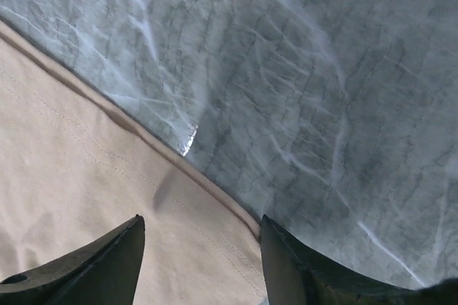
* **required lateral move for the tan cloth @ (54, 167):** left
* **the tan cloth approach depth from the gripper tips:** 33 mm
